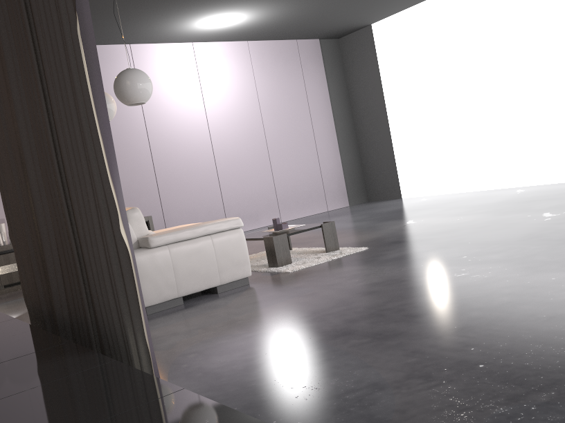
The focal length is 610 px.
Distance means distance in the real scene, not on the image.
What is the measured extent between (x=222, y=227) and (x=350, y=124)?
6840mm

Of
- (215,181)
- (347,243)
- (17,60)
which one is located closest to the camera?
(17,60)

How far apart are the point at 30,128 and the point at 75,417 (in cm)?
185

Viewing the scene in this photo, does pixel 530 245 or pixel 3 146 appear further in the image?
pixel 530 245

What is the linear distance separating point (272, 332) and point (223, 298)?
1.25 metres

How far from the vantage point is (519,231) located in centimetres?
483

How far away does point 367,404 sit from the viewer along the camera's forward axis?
2031mm

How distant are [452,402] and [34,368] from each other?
1398 millimetres

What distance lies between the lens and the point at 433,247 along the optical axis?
489 centimetres

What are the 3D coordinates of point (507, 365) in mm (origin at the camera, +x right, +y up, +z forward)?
(788, -538, 2135)

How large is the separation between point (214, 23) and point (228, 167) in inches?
86.9

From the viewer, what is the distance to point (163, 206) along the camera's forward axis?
8.90 m

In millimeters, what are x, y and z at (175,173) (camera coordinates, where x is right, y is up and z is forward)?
(-1569, 555, 9036)

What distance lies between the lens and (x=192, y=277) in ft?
14.7

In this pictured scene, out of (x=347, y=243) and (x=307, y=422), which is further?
(x=347, y=243)

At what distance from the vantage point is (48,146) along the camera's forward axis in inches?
109

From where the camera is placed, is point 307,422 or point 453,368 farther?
point 453,368

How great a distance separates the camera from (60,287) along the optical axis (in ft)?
9.93

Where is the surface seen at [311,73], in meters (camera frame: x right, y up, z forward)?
(0.50, 2.39, 10.57)

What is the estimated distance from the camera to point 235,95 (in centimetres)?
969

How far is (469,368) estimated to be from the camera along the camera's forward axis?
7.12 feet

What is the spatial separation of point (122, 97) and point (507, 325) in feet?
11.4

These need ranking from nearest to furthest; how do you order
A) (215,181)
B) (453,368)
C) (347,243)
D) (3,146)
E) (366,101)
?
1. (453,368)
2. (3,146)
3. (347,243)
4. (215,181)
5. (366,101)
